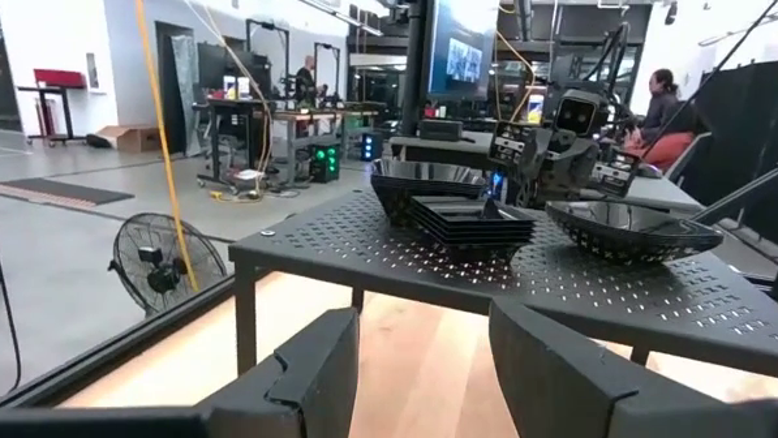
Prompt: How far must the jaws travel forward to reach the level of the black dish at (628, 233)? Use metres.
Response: The forward offset of the black dish at (628, 233) from the gripper's fingertips along the tool axis is 0.164 metres.

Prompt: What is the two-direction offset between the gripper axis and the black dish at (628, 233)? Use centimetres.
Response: Aligning the claw with the black dish at (628, 233) in the end effector's frame takes 15.1 centimetres to the right and 3.5 centimetres down.

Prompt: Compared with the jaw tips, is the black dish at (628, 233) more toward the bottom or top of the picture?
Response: The black dish at (628, 233) is nearer the top of the picture than the jaw tips.

